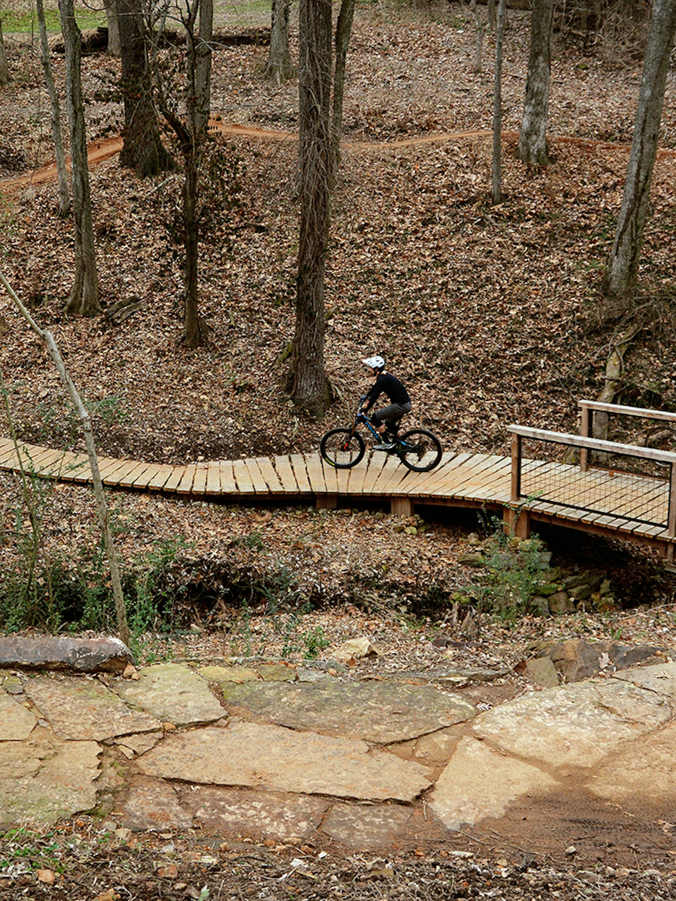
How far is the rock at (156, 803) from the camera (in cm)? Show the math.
Edges: (122, 813), (191, 814)
True size ≈ 31.2 cm
Size in pixels = sqrt((191 - 122)^2 + (814 - 813)^2) = 69 px
Focal length ≈ 930 px
Depth = focal length * true size / size in pixels = 930 * 31.2 / 69 = 420.5 cm
